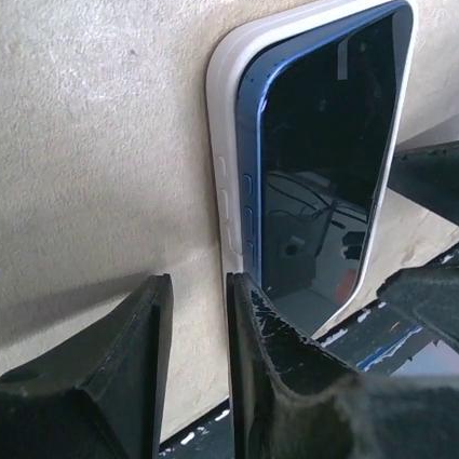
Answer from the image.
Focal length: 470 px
Need the left-right offset of the white case @ (223, 103) wrt the fingertips. (in mm) right: 7 millimeters
In the direction the gripper is pointing, how far off is the white case @ (223, 103), in mm? 18 millimeters
